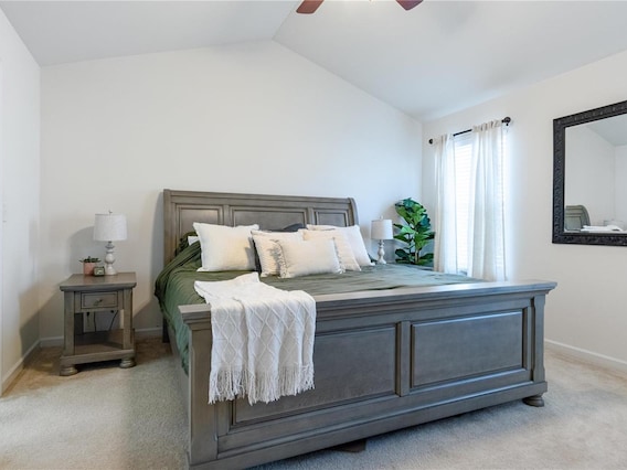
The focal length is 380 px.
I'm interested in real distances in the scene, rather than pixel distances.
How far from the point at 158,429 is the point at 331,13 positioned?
11.9 ft

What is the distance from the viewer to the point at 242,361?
5.31 feet

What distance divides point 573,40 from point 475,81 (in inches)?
38.5

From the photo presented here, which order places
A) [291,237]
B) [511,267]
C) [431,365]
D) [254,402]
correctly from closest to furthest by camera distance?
[254,402], [431,365], [291,237], [511,267]

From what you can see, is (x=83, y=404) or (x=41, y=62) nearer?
(x=83, y=404)

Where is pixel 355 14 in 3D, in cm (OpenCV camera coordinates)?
(39, -202, 347)

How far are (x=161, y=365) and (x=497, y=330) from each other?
252 centimetres

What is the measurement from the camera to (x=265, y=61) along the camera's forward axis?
4304 millimetres

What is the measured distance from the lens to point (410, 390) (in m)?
2.05

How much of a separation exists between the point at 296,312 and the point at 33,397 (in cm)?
203

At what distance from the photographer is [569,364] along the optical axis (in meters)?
3.19

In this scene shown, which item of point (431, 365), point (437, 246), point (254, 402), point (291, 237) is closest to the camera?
point (254, 402)

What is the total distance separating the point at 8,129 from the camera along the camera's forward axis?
2674 millimetres

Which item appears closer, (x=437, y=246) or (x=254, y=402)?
(x=254, y=402)

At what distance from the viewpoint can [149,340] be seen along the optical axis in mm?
3736

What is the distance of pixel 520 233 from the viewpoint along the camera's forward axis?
3.85m

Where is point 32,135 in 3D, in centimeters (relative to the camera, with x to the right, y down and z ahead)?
(-240, -86, 324)

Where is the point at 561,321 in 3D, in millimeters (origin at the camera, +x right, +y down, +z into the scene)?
(2306, 806, 3501)

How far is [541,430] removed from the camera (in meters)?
2.11

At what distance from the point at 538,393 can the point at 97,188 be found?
13.1 ft

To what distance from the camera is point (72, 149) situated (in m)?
3.55

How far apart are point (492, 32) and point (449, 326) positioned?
2.59 m
